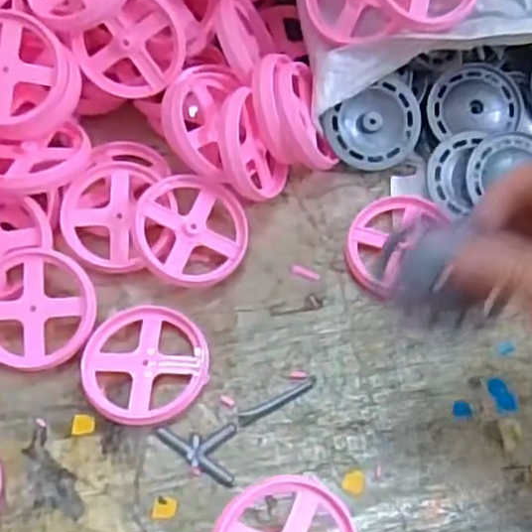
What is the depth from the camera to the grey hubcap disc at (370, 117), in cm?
43.0
